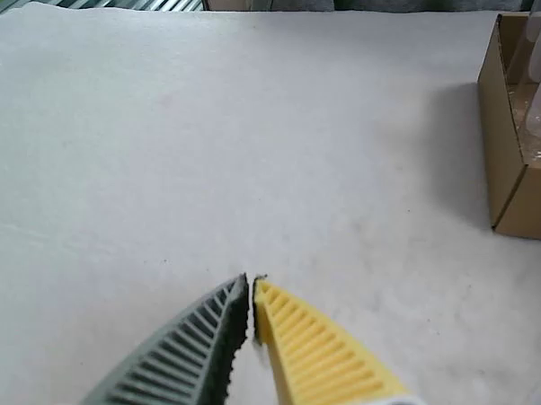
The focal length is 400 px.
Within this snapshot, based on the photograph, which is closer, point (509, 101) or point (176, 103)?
point (509, 101)

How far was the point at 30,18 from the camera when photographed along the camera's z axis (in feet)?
1.96

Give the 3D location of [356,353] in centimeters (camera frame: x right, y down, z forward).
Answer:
(2.1, 3.7, 9.9)

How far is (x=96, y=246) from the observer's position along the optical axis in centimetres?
29.2

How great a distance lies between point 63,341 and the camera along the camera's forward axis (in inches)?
9.73

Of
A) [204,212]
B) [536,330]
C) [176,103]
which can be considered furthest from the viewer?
[176,103]

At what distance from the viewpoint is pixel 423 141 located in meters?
0.32

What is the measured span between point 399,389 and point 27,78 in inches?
20.82

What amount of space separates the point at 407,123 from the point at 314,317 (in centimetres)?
26.1

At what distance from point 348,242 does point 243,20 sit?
0.35m

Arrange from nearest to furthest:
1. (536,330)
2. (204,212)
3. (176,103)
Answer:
(536,330), (204,212), (176,103)

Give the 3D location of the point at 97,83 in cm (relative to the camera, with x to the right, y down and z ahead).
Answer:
(-18.7, -12.8, 44.4)

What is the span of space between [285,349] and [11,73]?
1.748ft

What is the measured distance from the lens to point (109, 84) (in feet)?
1.44

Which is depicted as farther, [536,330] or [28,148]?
[28,148]

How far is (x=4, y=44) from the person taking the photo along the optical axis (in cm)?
54.9

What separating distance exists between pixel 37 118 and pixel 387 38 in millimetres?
369

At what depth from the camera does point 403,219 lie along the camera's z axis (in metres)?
0.27

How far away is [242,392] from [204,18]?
451 mm

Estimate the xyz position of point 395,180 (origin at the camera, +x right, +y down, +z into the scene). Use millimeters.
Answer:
(91, -16, 296)

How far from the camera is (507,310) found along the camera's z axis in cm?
22.6

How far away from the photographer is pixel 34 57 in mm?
507
